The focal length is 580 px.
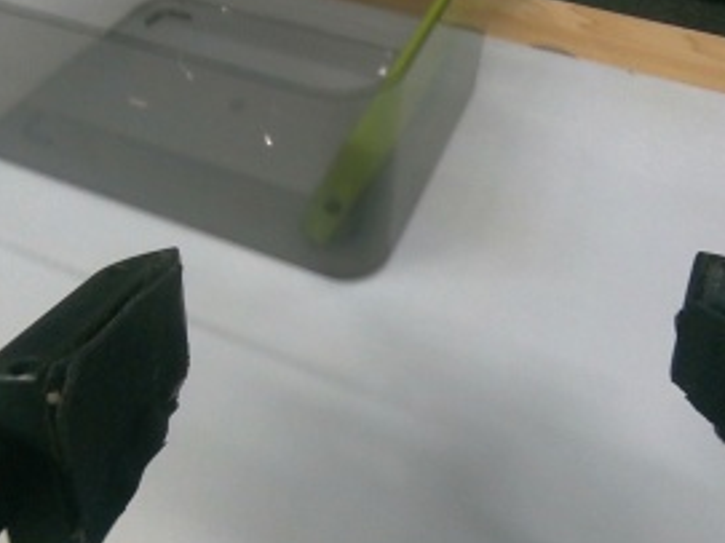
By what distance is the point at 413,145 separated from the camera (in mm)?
227

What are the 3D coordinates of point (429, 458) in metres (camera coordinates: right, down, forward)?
(0.024, 0.066, 0.206)

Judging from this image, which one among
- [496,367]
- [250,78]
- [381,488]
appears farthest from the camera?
[496,367]

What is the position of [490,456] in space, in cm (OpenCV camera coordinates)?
(4.5, 6.5, 20.6)

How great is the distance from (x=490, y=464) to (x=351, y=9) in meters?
0.294

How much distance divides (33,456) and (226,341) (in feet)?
0.565

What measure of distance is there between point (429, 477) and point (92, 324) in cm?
15.8

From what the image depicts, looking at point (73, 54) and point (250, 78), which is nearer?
point (250, 78)

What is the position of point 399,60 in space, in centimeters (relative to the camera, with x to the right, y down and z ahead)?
(1.2, -6.9, 18.6)

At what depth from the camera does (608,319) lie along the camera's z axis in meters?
0.237

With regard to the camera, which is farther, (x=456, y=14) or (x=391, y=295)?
(x=391, y=295)

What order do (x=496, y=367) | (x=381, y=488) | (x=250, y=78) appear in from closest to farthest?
(x=250, y=78)
(x=381, y=488)
(x=496, y=367)

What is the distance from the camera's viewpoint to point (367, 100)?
0.181m

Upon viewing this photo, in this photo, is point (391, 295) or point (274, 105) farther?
point (391, 295)

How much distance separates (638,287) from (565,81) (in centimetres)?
14.2

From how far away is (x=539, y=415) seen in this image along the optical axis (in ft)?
0.704

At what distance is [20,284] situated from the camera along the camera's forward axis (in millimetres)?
247

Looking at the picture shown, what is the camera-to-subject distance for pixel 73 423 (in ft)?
0.206

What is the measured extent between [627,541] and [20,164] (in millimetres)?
305

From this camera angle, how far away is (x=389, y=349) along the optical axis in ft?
0.755

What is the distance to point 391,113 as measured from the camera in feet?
0.626

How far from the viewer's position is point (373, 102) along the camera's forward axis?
0.182 metres

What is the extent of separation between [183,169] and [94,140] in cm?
4.3
